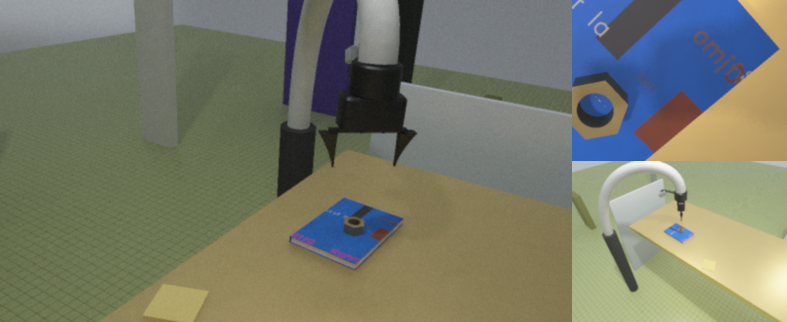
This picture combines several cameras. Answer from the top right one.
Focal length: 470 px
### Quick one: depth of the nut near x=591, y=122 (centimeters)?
It's about 26.3 cm away.

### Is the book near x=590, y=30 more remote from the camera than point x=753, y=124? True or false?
false

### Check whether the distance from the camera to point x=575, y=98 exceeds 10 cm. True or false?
true

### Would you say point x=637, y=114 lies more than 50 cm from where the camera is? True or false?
false

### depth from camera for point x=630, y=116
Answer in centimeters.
Point x=630, y=116 sits about 27.5 cm away.

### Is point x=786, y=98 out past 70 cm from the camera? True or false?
false

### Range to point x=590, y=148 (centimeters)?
The camera is 27.8 cm from point x=590, y=148.

